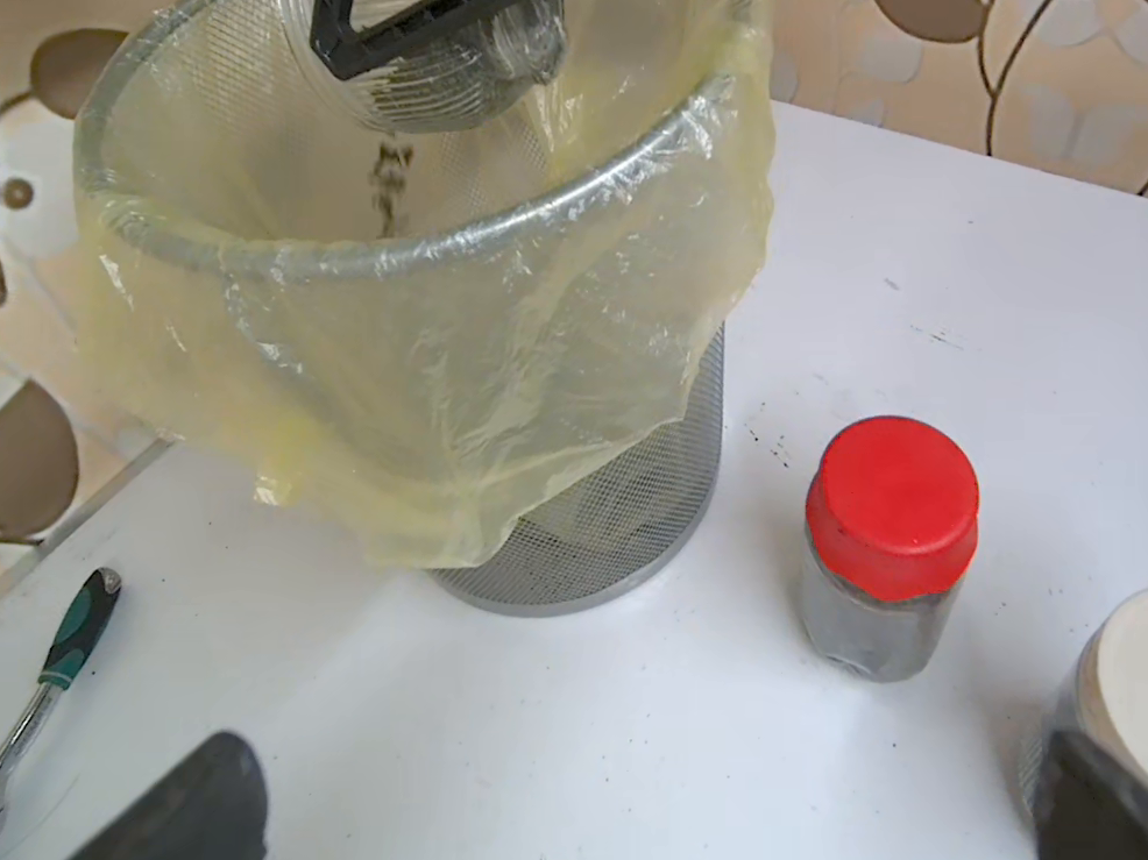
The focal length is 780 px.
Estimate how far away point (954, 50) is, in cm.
68.7
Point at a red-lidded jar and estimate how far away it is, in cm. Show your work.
Pixel: (895, 481)
Edges: (806, 514), (962, 577)
Apparent span = √((962 - 806)² + (577 - 514)²) = 168 px
Physical span ≈ 6.6 cm
Depth = focal length × physical span / apparent span = 780 × 6.6 / 168 = 30.6 cm
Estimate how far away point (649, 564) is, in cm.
43.7
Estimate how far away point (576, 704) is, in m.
0.41
